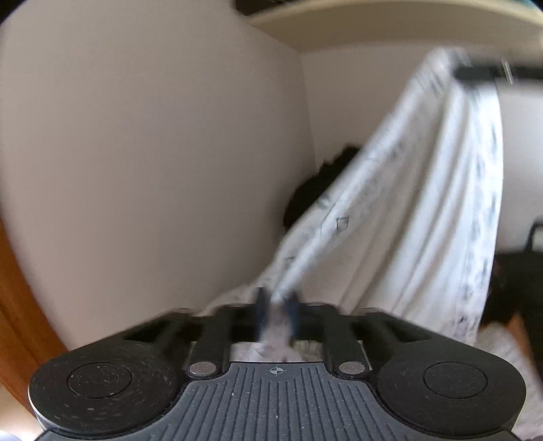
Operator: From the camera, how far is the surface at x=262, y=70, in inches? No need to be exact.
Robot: Its depth is about 14 in.
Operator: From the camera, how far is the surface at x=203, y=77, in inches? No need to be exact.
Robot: Its depth is about 10 in.
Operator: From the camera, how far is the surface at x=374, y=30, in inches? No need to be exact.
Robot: Its depth is about 12 in.
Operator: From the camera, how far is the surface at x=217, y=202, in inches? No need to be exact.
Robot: Its depth is about 11 in.
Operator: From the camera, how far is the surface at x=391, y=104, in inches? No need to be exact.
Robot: Its depth is about 18 in.
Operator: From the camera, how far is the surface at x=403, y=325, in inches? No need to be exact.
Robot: Its depth is about 3 in.
